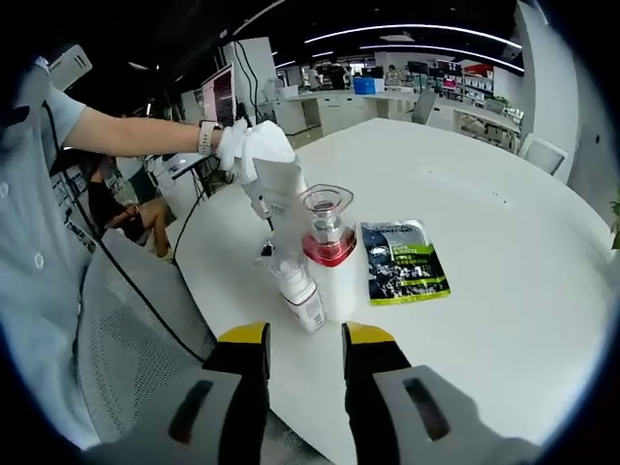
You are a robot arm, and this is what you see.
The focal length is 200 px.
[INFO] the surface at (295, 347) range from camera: 8.5 inches
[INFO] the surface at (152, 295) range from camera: 9.3 inches
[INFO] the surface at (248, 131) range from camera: 8.0 inches
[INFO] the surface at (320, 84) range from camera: 148.5 inches
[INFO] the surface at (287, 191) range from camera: 6.3 inches
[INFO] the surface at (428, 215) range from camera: 13.4 inches
